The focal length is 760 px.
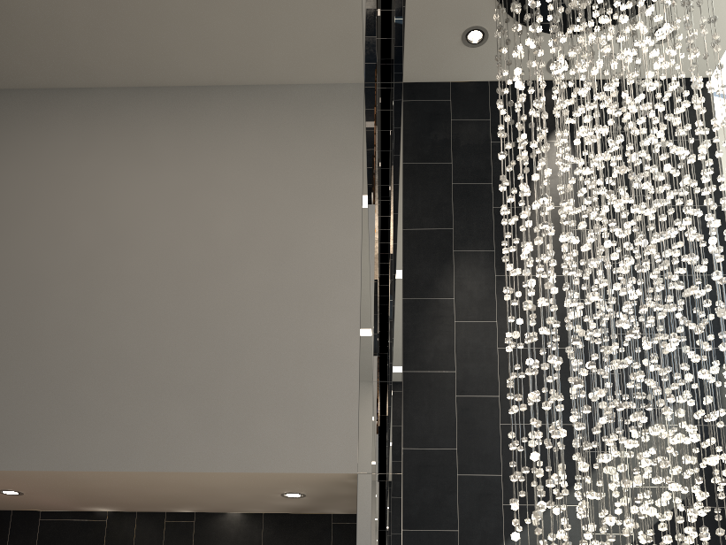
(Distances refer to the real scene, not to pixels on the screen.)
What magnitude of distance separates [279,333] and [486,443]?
164cm

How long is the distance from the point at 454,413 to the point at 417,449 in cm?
35

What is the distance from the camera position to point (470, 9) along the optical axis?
5921 millimetres

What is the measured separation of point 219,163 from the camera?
619 centimetres

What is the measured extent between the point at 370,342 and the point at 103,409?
192 centimetres

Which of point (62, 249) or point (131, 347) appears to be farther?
point (62, 249)

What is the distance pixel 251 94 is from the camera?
6.49 meters

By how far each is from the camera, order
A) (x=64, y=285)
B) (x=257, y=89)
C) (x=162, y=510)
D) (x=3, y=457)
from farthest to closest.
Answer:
1. (x=257, y=89)
2. (x=162, y=510)
3. (x=64, y=285)
4. (x=3, y=457)

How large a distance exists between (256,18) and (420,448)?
10.6 ft

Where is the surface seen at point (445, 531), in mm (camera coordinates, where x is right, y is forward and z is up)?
(543, 4737, -1642)

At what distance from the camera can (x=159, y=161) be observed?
6.21 meters

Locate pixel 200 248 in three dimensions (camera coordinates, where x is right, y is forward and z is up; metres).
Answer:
(-1.20, 5.83, 0.17)

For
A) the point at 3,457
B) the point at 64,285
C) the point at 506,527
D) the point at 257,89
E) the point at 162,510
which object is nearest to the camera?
the point at 506,527

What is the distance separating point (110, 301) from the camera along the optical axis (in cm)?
563

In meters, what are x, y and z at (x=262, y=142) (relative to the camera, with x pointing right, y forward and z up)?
(-0.77, 6.27, 0.96)

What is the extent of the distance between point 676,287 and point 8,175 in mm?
4901

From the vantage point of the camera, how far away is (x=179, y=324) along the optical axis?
553 cm

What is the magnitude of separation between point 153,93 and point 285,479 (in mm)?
3283

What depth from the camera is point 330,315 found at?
18.1 feet

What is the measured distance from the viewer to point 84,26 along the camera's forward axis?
6068 mm

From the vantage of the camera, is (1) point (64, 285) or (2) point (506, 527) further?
(1) point (64, 285)

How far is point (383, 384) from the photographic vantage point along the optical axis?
5260mm

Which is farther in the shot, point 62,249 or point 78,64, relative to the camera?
point 78,64
